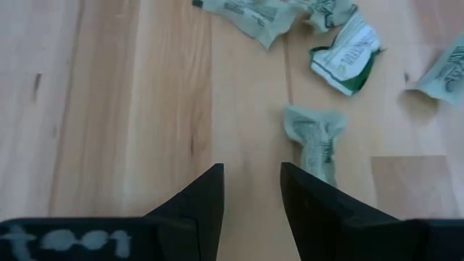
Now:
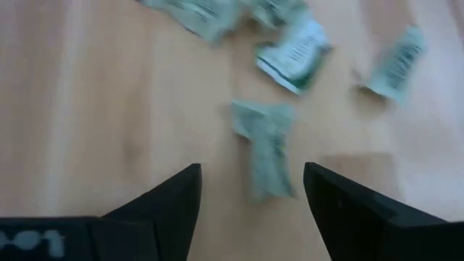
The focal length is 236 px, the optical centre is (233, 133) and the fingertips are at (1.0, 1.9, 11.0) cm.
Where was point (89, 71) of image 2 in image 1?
[155, 73]
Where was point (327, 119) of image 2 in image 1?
[378, 121]
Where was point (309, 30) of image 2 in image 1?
[361, 33]
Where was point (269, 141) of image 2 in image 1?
[318, 147]
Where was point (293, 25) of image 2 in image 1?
[345, 28]
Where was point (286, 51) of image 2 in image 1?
[339, 54]
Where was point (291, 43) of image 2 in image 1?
[344, 47]
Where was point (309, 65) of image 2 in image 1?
[361, 68]
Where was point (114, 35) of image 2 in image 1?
[177, 39]
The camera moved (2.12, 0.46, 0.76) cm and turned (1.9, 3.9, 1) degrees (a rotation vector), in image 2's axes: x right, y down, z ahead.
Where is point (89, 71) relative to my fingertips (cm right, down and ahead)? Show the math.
Same point in image 1: (155, 73)
Lens distortion: small
Corrected for the turn = (155, 73) rotated by (-1.9, -3.9, -1) degrees = (136, 81)
Shift in x = 136 - 89 = 47 px
Pixels from centre = 136 - 233 = -97 px
Depth = (focal length * move right - pixels from centre * move ahead) / shift = (236 * 2.12 - (-97) * 0.76) / 47 = (500.32 - (-73.72)) / 47 = 574.04 / 47 = 12.2 cm
Right of the camera ~ -7.6 cm
Down from the camera ~ -3.2 cm
Offset = (right, down, depth) - fingertips = (-7.6, -3.2, 12.2) - (1.0, 1.9, 11.0) = (-8.6, -5.1, 1.2) cm
Between the fingers? no
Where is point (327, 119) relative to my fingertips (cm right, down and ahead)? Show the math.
Same point in image 1: (378, 121)
Lens distortion: small
Corrected for the turn = (378, 121) rotated by (-1.9, -3.9, -1) degrees = (356, 127)
Shift in x = 356 - 327 = 29 px
Pixels from centre = 356 - 233 = 123 px
Depth = (focal length * move right - pixels from centre * move ahead) / shift = (236 * 2.12 - 123 * 0.76) / 29 = (500.32 - 93.48) / 29 = 406.84 / 29 = 14.0 cm
Right of the camera = (x - centre x) * depth / focal length = (327 - 233) * 14.0 / 236 = 5.6 cm
Down from the camera = (y - centre y) * depth / focal length = (119 - 133) * 14.0 / 236 = -0.8 cm
Offset = (right, down, depth) - fingertips = (5.6, -0.8, 14.0) - (1.0, 1.9, 11.0) = (4.6, -2.7, 3.0) cm
Between the fingers? no
